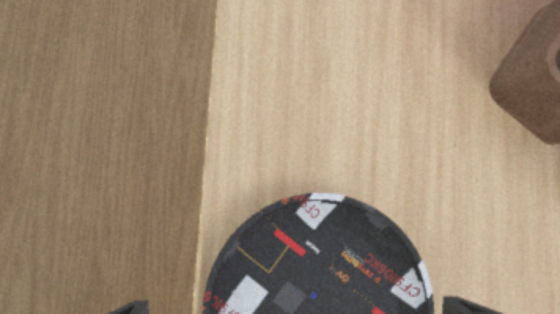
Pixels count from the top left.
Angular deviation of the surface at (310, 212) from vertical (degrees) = 53
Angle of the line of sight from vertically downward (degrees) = 14
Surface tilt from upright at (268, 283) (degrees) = 90
